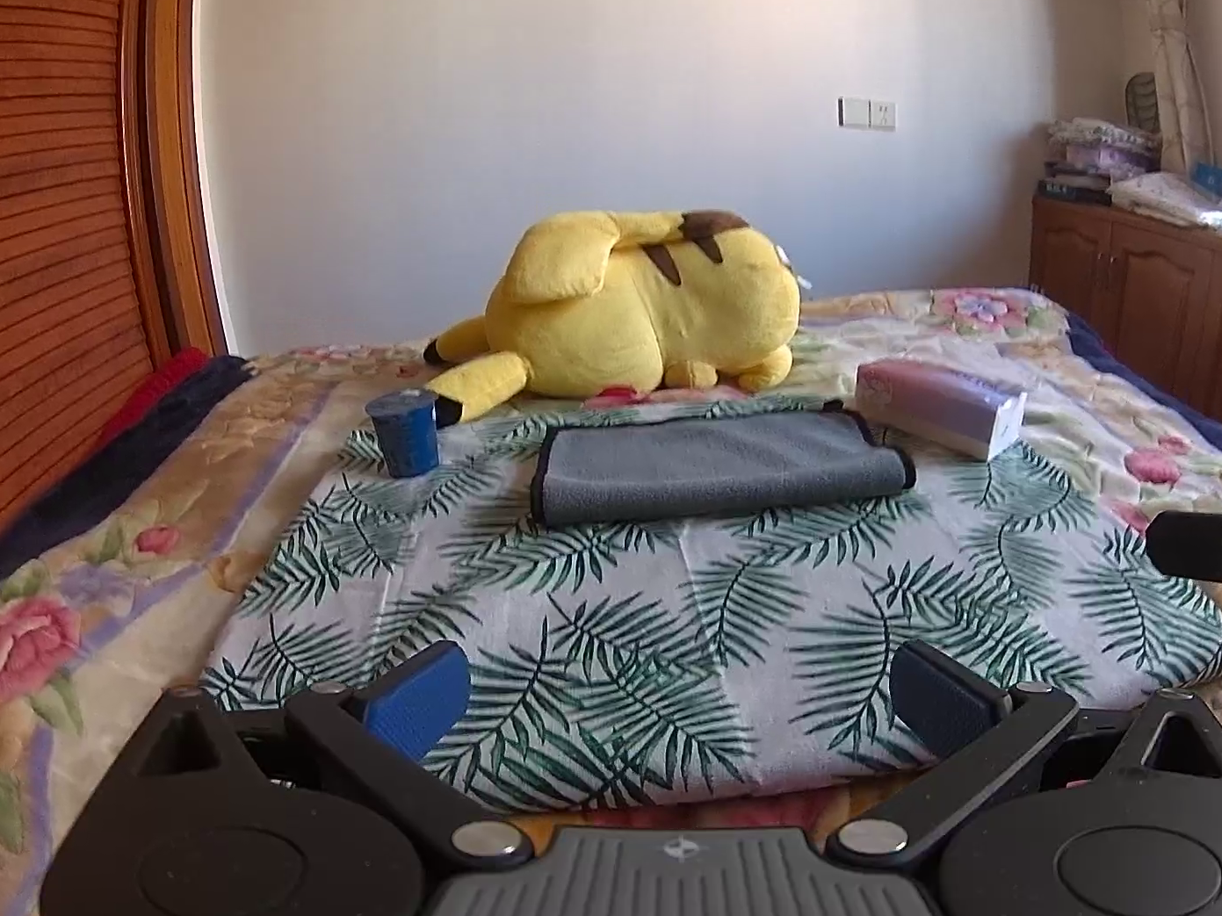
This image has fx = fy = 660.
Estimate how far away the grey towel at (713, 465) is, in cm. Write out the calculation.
Physical size ≈ 28.0 cm
Endpoints: (533, 479), (899, 452)
Size in the image = sqrt((899 - 533)^2 + (479 - 452)^2) = 367 px
Depth = focal length * physical size / size in the image = 660 * 28.0 / 367 = 50.4 cm
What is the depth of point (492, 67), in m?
1.377
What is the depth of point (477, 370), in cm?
67.4
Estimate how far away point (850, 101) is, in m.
1.519
